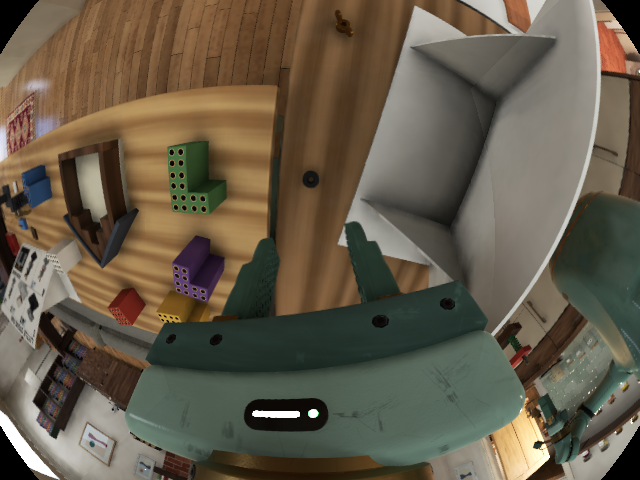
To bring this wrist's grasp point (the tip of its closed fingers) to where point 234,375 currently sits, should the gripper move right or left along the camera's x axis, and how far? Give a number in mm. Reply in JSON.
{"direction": "left", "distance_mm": 16}

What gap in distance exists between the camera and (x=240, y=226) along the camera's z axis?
325 mm

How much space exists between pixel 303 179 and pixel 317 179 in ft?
0.065

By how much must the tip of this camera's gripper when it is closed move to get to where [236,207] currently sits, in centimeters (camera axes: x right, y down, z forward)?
(-11.7, -5.0, 15.7)

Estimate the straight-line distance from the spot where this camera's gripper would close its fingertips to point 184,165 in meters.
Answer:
0.183

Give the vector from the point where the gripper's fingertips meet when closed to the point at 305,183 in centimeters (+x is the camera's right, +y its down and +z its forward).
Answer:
(-1.4, -8.2, 15.5)

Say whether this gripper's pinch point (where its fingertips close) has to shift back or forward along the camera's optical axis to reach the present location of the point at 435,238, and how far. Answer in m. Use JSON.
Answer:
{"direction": "forward", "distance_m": 0.113}

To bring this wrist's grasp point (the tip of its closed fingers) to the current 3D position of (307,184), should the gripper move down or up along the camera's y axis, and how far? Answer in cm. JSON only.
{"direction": "up", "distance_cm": 8.0}

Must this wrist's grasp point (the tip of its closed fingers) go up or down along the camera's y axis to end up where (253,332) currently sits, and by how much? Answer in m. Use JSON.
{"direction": "down", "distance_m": 0.026}

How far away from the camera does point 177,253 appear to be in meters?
0.344

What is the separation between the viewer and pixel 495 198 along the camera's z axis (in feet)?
0.582

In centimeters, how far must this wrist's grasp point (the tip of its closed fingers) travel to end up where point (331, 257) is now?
23.1

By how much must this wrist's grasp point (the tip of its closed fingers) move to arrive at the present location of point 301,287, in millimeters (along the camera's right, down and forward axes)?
(-28, 87, 257)

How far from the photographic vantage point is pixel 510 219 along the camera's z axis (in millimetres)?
131

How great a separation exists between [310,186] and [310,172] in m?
0.020

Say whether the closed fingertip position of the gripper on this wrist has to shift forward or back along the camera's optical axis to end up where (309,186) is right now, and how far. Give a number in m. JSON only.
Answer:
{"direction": "forward", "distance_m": 0.158}

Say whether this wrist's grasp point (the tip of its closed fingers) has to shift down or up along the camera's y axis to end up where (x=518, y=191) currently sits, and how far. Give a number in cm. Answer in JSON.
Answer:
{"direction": "up", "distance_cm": 4.1}

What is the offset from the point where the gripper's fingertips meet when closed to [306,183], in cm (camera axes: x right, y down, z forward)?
(-1.3, -8.2, 15.5)

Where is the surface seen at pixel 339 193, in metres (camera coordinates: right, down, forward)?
(0.029, -0.069, 0.327)

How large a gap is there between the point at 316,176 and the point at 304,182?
19 millimetres
